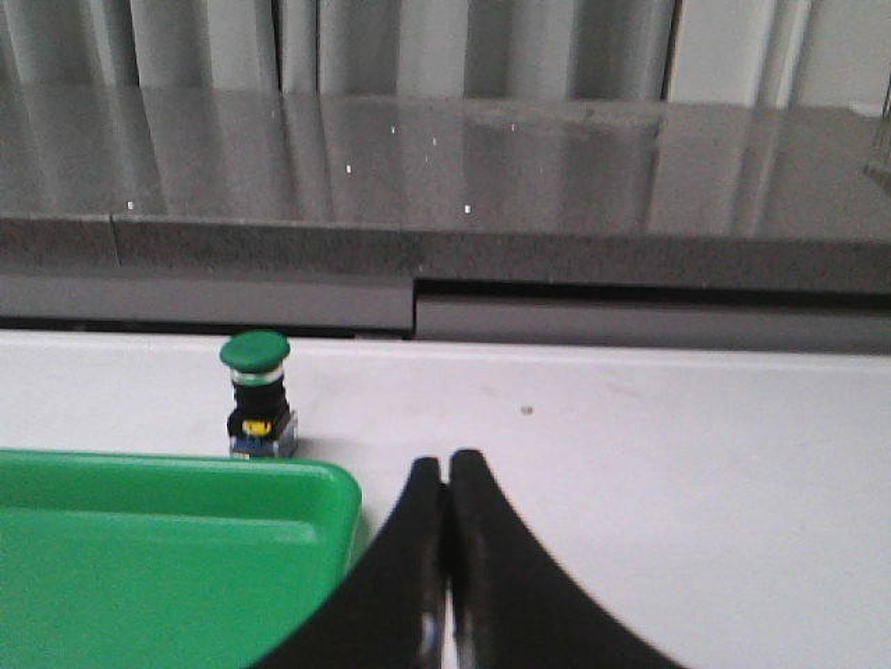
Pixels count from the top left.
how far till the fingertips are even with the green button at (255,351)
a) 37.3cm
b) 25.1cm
b) 25.1cm
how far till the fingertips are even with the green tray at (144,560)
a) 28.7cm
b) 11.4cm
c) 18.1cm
c) 18.1cm
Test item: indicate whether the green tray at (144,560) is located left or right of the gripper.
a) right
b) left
b) left
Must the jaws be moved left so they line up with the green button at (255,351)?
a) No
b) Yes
b) Yes
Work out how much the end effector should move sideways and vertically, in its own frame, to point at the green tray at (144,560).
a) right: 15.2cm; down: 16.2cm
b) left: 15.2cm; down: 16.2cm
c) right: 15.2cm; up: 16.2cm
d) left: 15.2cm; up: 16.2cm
b) left: 15.2cm; down: 16.2cm
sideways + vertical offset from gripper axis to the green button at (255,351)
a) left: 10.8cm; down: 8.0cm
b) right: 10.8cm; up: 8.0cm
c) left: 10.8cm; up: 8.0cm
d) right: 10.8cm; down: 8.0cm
a) left: 10.8cm; down: 8.0cm
